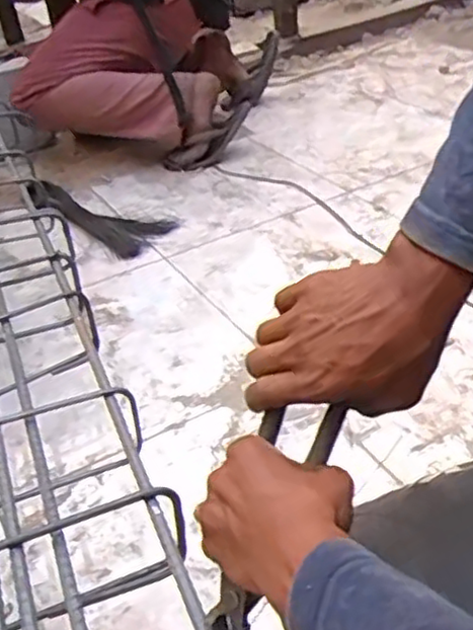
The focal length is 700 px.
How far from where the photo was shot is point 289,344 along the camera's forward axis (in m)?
0.437

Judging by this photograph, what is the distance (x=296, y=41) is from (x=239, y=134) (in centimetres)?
61.3

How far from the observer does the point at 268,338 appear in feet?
1.514

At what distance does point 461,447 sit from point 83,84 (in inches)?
43.66

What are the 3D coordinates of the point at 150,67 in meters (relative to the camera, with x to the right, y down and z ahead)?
(-0.193, -0.554, 1.594)

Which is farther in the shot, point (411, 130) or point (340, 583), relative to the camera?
point (411, 130)

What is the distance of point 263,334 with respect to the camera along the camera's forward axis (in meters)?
0.472

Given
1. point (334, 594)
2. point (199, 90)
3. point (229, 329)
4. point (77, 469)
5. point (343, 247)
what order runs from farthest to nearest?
point (199, 90) → point (343, 247) → point (229, 329) → point (77, 469) → point (334, 594)

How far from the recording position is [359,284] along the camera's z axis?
1.377ft

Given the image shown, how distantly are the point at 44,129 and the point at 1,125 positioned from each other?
0.117 metres

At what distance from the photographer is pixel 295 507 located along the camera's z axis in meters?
0.388

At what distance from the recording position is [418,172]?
1.421 metres

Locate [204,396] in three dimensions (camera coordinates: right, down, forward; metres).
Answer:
(-0.043, 0.108, 0.931)

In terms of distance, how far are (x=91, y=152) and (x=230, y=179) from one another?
0.340 metres

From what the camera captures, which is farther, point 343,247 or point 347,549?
point 343,247

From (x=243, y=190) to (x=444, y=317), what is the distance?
1.095 meters

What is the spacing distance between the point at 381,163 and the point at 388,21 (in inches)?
41.10

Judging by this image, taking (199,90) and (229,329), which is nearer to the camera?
(229,329)

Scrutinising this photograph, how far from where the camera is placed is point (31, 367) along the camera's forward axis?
41.81 inches

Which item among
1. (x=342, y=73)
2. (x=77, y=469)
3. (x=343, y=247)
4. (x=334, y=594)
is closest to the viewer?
(x=334, y=594)

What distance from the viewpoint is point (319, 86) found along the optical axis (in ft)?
6.380

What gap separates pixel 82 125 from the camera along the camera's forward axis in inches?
61.67

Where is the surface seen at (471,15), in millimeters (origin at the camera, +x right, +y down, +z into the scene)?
(757, -963, 2312)
